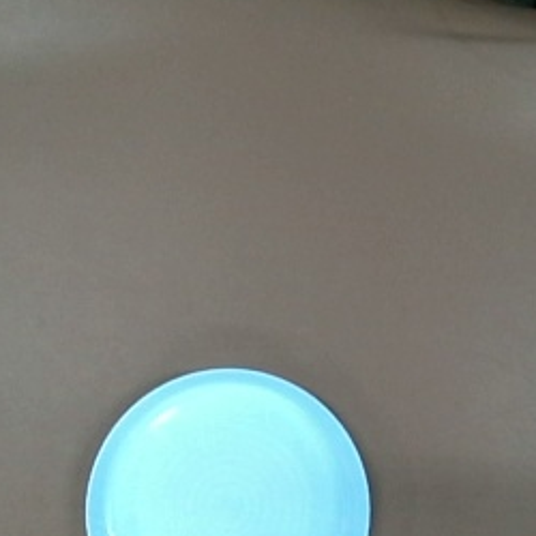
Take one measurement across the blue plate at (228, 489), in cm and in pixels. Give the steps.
Actual size ≈ 18.4 cm
Edge pixels: (86, 512), (367, 512)
Size in the image = 367 - 86 = 281 px
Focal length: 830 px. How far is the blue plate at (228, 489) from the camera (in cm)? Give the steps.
Depth = focal length * actual size / size in the image = 830 * 18.4 / 281 = 54.3 cm
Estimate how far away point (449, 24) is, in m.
0.599
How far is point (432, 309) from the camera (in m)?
0.580
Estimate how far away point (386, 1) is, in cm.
59.9
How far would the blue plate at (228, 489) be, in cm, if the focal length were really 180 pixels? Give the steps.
Depth = focal length * actual size / size in the image = 180 * 18.4 / 281 = 11.8 cm
